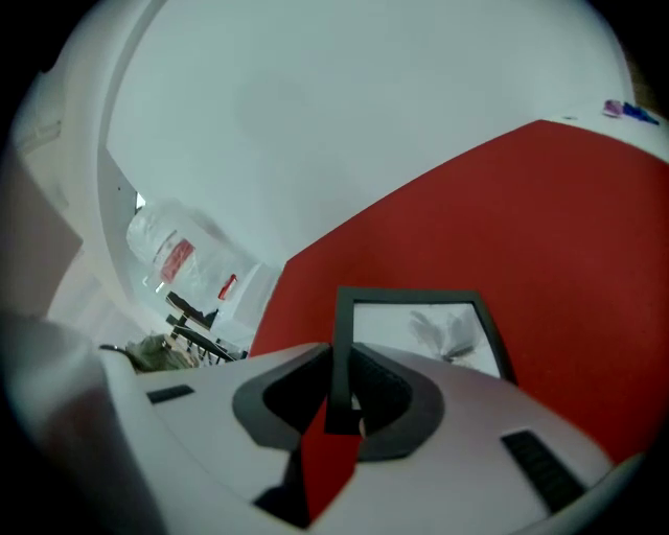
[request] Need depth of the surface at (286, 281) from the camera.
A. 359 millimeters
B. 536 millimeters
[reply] B
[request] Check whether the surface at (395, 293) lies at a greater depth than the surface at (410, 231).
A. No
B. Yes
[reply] A
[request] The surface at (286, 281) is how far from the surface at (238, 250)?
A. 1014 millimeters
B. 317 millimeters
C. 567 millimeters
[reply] B
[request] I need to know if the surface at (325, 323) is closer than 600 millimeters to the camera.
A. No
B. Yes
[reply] B
